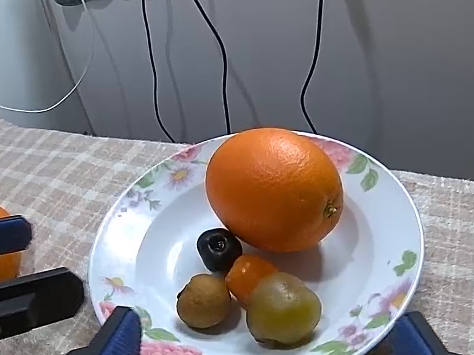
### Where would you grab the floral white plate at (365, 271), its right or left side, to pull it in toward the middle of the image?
Left

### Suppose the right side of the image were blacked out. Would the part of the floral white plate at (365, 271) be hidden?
Yes

